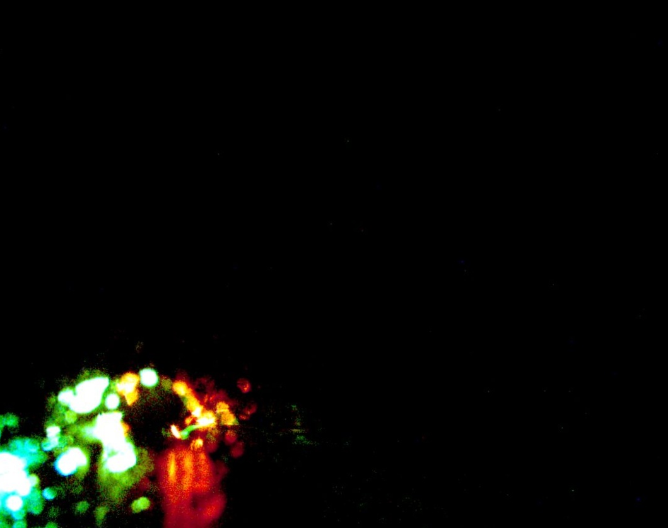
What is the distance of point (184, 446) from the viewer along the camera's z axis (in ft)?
79.2

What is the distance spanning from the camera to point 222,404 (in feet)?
175

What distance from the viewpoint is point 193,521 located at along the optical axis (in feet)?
24.8

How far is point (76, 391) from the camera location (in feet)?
242

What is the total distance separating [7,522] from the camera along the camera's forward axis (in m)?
7.75

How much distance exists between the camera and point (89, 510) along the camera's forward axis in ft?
27.3

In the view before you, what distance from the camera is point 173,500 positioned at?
30.3 feet

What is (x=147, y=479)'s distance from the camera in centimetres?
1219

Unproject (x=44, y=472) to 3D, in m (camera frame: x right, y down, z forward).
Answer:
(-4.51, 3.12, 8.65)

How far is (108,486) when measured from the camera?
36.9ft
